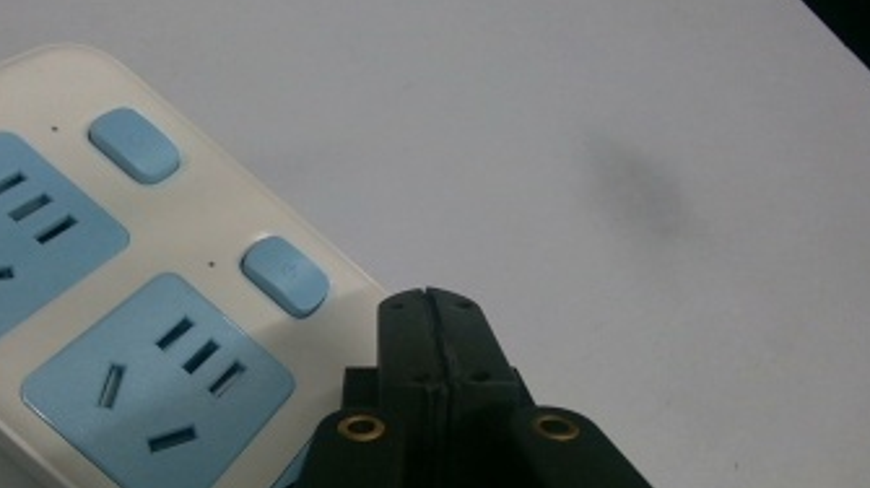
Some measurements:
With a horizontal ruler's zero at the left edge of the photo, which has the smaller reading, the blue switch at x=284, y=273 or the strip at x=81, y=289?
the strip
If the centre marker had to be moved to sit on the blue switch at x=284, y=273, should the marker go left or right?
left
Which image half, left or right, should the arm drop a lid in so it is on the other side from the strip at x=81, y=289?
right
